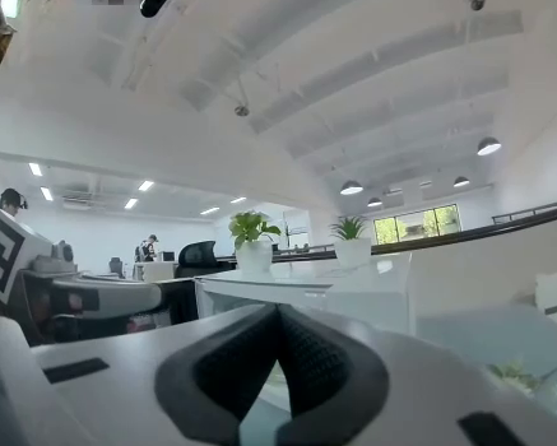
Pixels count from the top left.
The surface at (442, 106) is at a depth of 2.7 m.
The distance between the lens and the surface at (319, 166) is 5.0 m.
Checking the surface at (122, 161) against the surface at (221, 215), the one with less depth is the surface at (122, 161).
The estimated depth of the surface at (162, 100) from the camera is 2.5 m.
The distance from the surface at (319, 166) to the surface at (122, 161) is 4.4 m.
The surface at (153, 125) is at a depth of 2.4 m.
